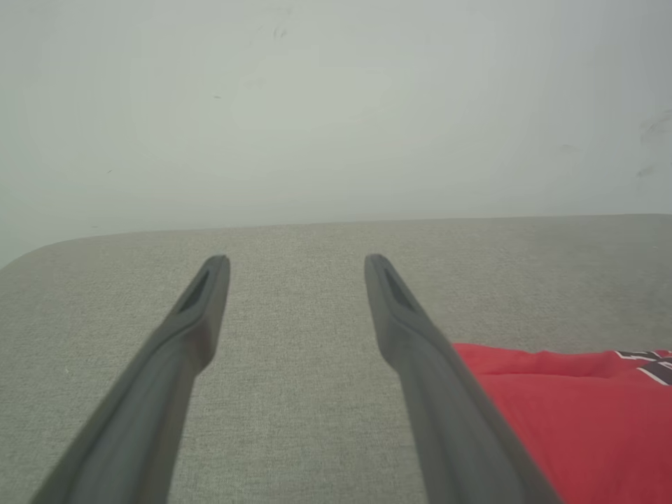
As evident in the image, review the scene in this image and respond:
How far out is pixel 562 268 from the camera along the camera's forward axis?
0.41 meters

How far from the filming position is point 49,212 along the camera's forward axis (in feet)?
2.04

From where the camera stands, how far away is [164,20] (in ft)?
1.59

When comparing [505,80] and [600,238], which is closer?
[600,238]

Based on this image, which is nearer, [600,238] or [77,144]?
[600,238]

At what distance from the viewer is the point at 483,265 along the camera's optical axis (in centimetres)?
40.8

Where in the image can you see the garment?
[605,413]

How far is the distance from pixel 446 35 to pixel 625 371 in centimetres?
52.6

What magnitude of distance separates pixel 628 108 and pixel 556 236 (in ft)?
1.30

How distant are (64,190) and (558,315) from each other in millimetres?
791

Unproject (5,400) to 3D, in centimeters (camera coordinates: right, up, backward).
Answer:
(-25.4, -11.5, -23.9)

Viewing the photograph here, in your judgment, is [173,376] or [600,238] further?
[600,238]

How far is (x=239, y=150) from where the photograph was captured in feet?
1.98

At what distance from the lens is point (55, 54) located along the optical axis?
1.598 feet

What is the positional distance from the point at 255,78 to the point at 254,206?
0.23 m

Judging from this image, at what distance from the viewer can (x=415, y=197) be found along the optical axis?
694mm

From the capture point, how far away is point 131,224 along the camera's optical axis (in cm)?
65.3

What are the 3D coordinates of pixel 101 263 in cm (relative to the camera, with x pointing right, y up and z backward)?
(-29.5, -1.5, -40.7)
